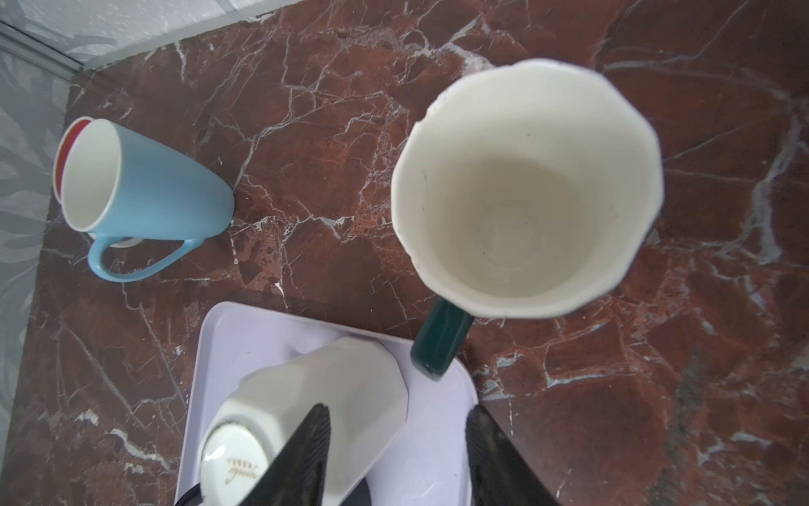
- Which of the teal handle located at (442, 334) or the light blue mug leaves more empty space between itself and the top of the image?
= the teal handle
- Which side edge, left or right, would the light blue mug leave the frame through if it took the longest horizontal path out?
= right
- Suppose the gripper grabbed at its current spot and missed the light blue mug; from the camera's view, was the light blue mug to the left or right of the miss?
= left
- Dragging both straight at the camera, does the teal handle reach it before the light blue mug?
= yes
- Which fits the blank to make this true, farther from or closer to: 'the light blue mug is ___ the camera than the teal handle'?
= farther from
